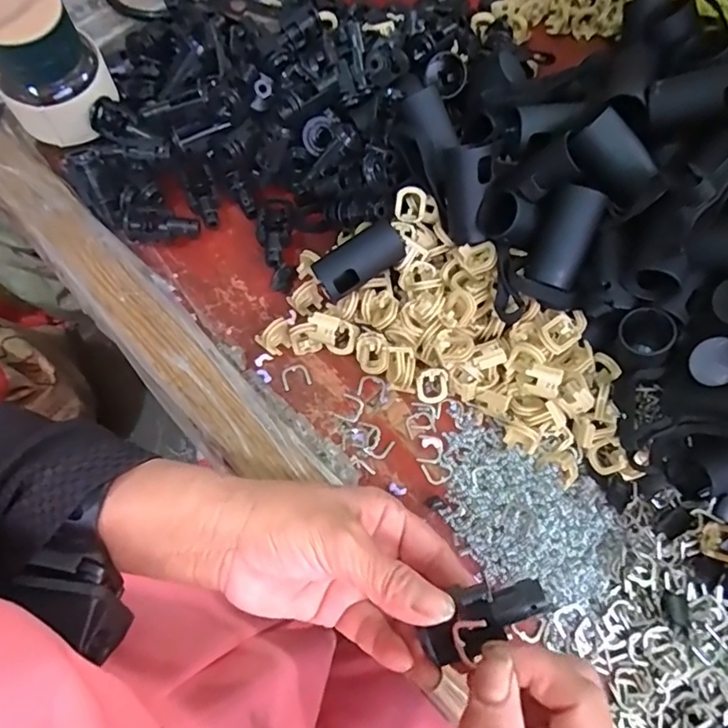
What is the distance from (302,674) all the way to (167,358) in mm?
228

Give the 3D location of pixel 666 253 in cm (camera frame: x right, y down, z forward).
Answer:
(17.4, -6.3, 30.4)

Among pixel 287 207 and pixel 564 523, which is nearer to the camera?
pixel 564 523

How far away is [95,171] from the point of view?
37.8 cm

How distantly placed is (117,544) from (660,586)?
0.31 meters

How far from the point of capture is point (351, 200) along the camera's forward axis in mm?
378

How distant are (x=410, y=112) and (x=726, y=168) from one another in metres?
0.19

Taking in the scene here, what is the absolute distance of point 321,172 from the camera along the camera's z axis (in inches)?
15.25

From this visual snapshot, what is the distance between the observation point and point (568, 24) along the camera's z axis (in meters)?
0.50

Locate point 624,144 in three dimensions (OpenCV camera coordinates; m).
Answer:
(0.154, -0.130, 0.313)

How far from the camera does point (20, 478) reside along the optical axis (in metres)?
0.22

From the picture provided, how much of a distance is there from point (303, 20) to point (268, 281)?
20.7 centimetres

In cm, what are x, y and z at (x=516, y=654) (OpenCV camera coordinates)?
(5.6, 10.7, 19.4)

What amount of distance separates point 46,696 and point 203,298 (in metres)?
0.28

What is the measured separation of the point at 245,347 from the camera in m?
0.38

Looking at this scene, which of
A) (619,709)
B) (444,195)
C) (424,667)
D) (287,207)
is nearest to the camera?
(424,667)

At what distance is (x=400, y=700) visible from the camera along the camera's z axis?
39.4 cm

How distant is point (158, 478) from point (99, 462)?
1.01 inches

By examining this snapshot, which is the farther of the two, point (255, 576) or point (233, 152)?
point (233, 152)

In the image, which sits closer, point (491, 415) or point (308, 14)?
point (491, 415)

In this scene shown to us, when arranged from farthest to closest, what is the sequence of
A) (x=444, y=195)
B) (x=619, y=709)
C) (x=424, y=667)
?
(x=444, y=195) > (x=619, y=709) > (x=424, y=667)

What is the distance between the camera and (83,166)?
0.37 m

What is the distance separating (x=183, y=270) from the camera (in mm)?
406
